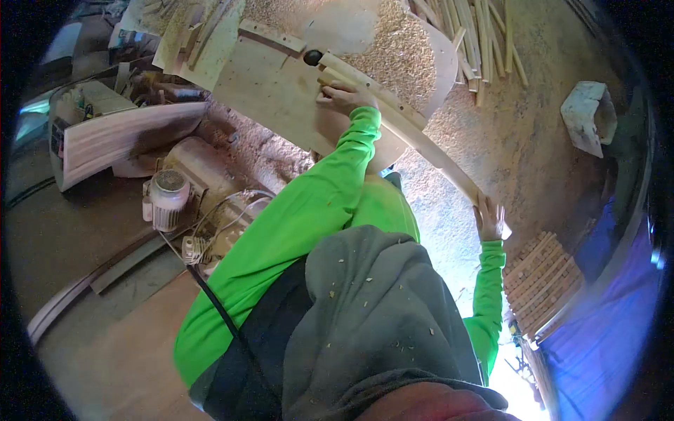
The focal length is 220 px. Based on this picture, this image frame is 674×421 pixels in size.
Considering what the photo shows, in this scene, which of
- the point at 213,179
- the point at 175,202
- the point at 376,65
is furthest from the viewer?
the point at 213,179

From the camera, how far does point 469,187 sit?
0.456 m

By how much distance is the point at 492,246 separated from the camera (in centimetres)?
45.3

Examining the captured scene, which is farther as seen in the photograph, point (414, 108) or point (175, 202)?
point (175, 202)

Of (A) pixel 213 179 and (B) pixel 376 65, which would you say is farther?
(A) pixel 213 179

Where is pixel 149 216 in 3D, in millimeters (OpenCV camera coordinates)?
(-835, 16, 695)

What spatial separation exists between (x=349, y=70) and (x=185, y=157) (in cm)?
91.7

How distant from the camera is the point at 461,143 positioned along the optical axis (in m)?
1.140

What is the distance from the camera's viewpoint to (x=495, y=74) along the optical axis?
0.851m

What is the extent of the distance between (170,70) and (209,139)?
1029mm

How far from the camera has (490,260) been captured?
43.3 centimetres

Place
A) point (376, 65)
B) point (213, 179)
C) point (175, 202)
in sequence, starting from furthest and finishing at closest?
point (213, 179) → point (175, 202) → point (376, 65)

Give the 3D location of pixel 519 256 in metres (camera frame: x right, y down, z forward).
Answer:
(1.649, 0.395, 1.384)

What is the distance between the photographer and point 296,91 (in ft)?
1.501

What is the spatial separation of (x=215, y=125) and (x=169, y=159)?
609 mm

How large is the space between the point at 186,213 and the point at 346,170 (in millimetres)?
873

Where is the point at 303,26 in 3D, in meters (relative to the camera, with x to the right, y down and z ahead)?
(-0.079, -0.456, 0.374)

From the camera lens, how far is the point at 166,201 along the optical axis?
26.45 inches

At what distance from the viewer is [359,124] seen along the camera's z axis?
381 millimetres

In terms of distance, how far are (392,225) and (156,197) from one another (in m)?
0.882

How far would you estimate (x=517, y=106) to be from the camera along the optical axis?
3.008 ft

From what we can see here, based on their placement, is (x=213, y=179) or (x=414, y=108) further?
(x=213, y=179)

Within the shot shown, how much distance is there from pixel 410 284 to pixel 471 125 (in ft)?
4.322
